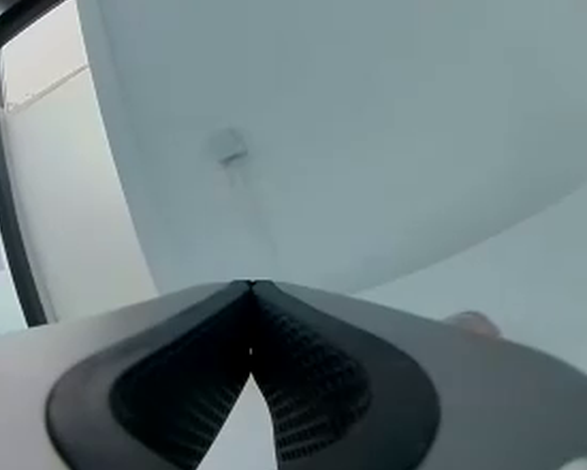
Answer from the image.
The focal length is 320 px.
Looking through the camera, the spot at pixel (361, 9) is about 31.2 inches away.
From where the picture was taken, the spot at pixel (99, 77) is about 34.3 inches away.
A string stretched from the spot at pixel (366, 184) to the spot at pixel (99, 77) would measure 36.8 inches.
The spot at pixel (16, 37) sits 48.0 inches from the camera.
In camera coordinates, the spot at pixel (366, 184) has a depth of 34.7 inches.
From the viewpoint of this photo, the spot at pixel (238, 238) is 36.7 inches away.
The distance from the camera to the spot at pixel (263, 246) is 36.6 inches.
